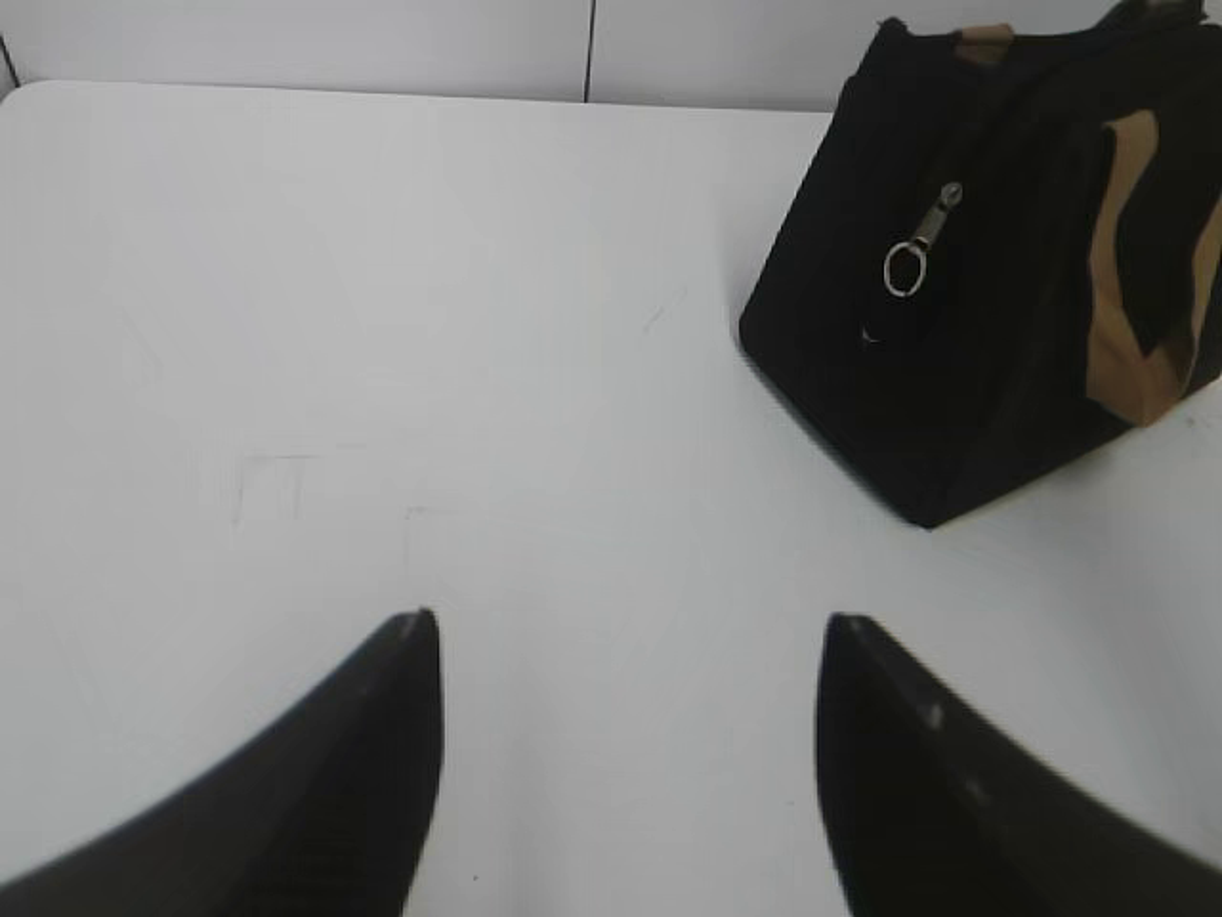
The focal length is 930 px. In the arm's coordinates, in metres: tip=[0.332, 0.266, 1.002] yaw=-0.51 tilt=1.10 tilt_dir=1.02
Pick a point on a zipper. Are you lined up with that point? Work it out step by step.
Zipper: at (913, 247)
Spot straight below the gripper: below the picture
Gap right in the picture ≈ 0.122 m
Gap up in the picture ≈ 0.247 m
Picture right, in the arm's axes = (cos(yaw), sin(yaw)) = (cos(-0.51), sin(-0.51)) = (0.873, -0.488)
Picture up, in the arm's axes = (-sin(yaw), cos(yaw)) = (0.488, 0.873)
Move = gap right × picture right + gap up × picture up = 0.122 × (0.873, -0.488) + 0.247 × (0.488, 0.873) = (0.227, 0.156) m
Target = tip + move = (0.332, 0.266) + (0.227, 0.156) = (0.559, 0.422) m
Distance to move = √(0.227² + 0.156²) = 0.275 m
Lined up (within 0.02 m)? 0.275 ≥ 0.02, so no
